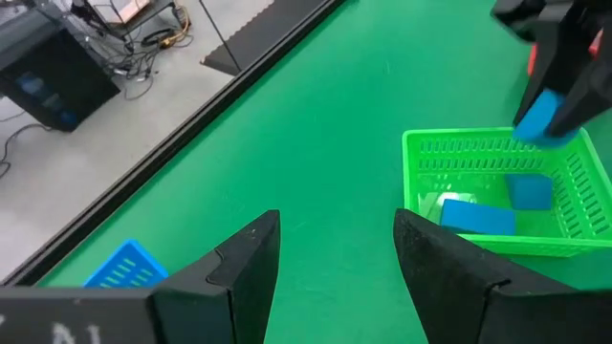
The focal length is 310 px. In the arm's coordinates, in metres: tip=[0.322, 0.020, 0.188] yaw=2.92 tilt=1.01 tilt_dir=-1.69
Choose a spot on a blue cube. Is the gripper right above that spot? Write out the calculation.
Blue cube: at (472, 219)
Going straight down, the gripper lands at: (357, 332)
Error right in the image ≈ 0.111 m
Error up in the image ≈ 0.084 m
Image right, in the arm's axes = (cos(yaw), sin(yaw)) = (cos(2.92), sin(2.92)) = (-0.976, 0.220)
Image up, in the arm's axes = (-sin(yaw), cos(yaw)) = (-0.220, -0.976)
Move = error right * image right + error up * image up = 0.111 * (-0.976, 0.220) + 0.084 * (-0.220, -0.976) = (-0.127, -0.058) m
New position = tip + move = (0.322, 0.020) + (-0.127, -0.058) = (0.195, -0.038) m
Length of the move = sqrt((-0.127)^2 + (-0.058)^2) = 0.140 m
Lined up (within 0.02 m)? 0.140 >= 0.02, so no
